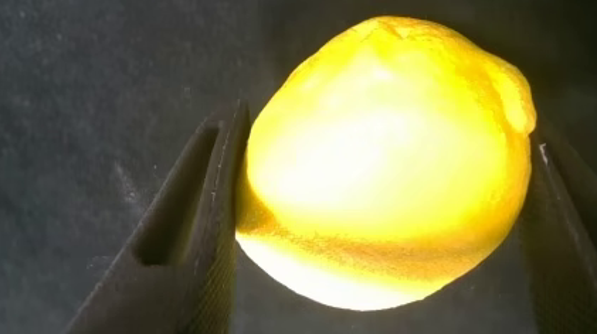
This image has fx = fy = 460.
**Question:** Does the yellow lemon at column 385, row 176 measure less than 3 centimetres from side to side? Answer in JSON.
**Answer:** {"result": false}

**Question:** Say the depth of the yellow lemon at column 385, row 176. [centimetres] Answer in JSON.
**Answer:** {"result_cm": 9.4}

